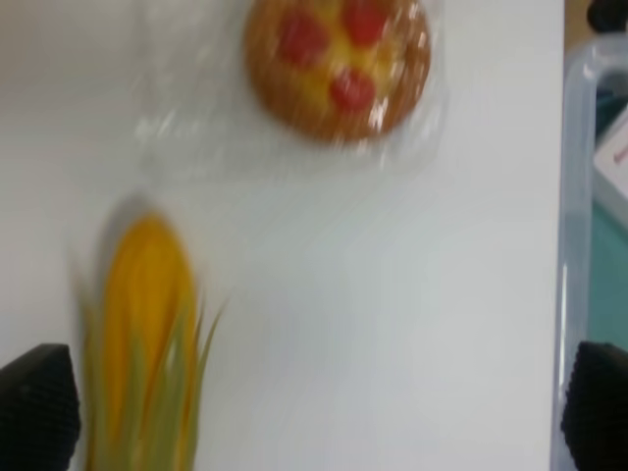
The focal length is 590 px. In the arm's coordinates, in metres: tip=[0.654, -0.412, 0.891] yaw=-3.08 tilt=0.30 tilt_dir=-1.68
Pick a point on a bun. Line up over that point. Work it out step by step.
Bun: at (339, 61)
Where the gripper would land: (304, 276)
Gap right in the picture ≈ 0.014 m
Gap up in the picture ≈ 0.089 m
Picture right, in the arm's axes = (cos(yaw), sin(yaw)) = (cos(-3.08), sin(-3.08)) = (-0.998, -0.062)
Picture up, in the arm's axes = (-sin(yaw), cos(yaw)) = (0.062, -0.998)
Move = gap right · picture right + gap up · picture up = 0.014 · (-0.998, -0.062) + 0.089 · (0.062, -0.998) = (-0.008, -0.090) m
Target = tip + move = (0.654, -0.412) + (-0.008, -0.090) = (0.646, -0.502) m
Length of the move = √((-0.008)² + (-0.090)²) = 0.090 m
Lined up already (within 0.02 m)? 0.090 ≥ 0.02, so no
